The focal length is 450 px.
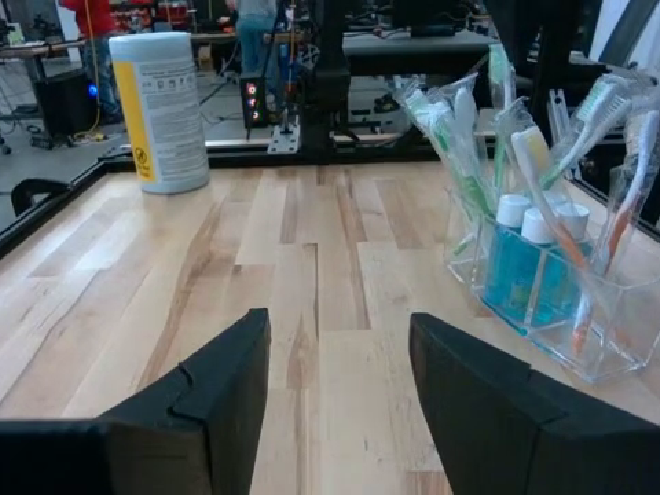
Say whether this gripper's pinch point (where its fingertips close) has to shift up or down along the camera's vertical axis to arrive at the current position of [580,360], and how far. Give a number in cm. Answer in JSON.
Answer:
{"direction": "down", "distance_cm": 6.5}

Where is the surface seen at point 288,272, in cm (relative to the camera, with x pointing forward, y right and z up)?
(46.3, -4.5, -2.7)

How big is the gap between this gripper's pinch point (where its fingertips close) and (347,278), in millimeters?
338

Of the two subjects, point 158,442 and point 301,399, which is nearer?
point 158,442

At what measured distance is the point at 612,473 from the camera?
4.8cm

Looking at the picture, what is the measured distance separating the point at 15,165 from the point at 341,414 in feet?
10.767

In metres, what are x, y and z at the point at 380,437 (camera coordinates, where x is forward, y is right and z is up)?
(0.296, 0.033, -0.127)

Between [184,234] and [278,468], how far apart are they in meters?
0.331

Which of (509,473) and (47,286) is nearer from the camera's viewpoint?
(509,473)

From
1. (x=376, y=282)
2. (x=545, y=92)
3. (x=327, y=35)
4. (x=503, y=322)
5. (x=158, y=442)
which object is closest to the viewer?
(x=158, y=442)

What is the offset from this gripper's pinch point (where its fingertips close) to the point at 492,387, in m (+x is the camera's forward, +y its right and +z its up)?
(-0.039, 0.023, -0.001)

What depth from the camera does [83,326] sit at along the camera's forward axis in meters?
0.398

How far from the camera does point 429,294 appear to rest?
1.395 ft

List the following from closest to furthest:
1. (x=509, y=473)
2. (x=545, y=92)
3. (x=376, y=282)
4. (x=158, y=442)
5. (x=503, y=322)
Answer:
(x=158, y=442)
(x=509, y=473)
(x=503, y=322)
(x=376, y=282)
(x=545, y=92)

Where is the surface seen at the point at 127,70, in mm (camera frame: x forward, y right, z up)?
(557, -262, 228)

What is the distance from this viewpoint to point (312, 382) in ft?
1.115

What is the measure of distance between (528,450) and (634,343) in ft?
1.180

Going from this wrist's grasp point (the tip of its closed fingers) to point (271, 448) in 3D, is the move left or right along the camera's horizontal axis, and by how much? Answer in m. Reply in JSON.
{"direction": "left", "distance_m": 0.042}

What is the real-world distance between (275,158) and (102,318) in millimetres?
422

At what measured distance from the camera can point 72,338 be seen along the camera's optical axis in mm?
383

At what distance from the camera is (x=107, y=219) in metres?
0.571

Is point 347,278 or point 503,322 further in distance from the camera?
point 347,278

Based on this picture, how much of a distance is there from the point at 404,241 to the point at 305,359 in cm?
20.5

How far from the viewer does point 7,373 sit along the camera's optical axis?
0.349 metres

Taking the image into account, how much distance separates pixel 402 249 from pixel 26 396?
37.3cm

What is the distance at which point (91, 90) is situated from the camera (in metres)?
3.331

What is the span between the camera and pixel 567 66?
70.4cm
